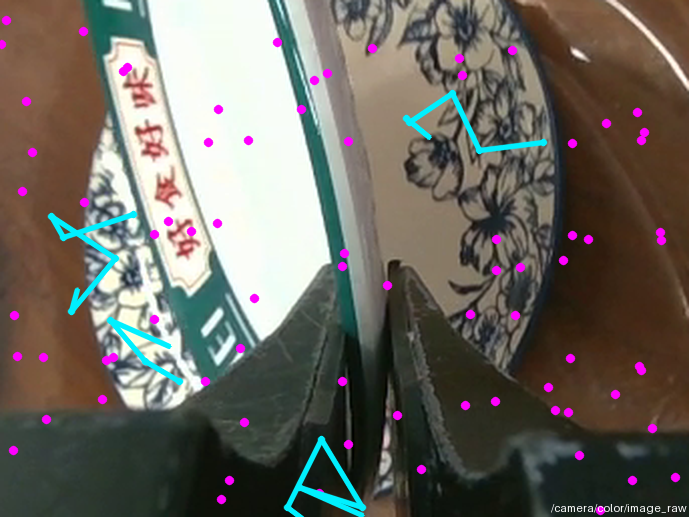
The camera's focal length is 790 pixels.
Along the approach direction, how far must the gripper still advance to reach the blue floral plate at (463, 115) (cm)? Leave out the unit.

10.6

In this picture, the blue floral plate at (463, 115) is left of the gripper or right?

right

